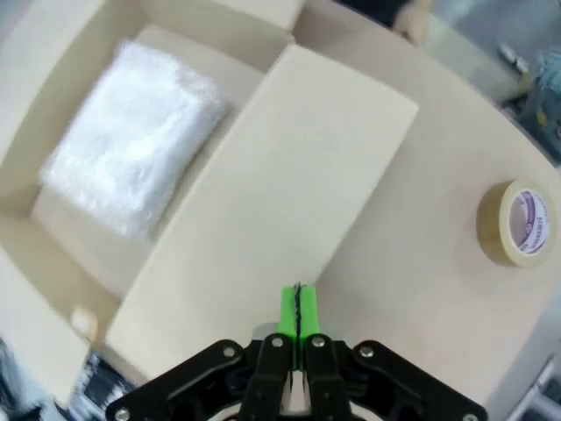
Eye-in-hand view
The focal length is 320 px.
- the spot at pixel [422, 263] range from camera: 34.3 cm
- depth of the spot at pixel [285, 274]: 23.3 cm
- estimated depth of the spot at pixel [75, 40]: 27.8 cm
- farther from viewpoint the spot at pixel [233, 390] vs the spot at pixel [459, 278]: the spot at pixel [459, 278]
- Euclidean distance the spot at pixel [422, 263] to the spot at pixel [285, 274]: 19.9 cm
- the spot at pixel [32, 148] depth (from camera): 31.1 cm
- camera depth of the spot at pixel [106, 240]: 35.8 cm
- the spot at pixel [106, 240] ↔ the spot at pixel [32, 148] distance: 16.4 cm
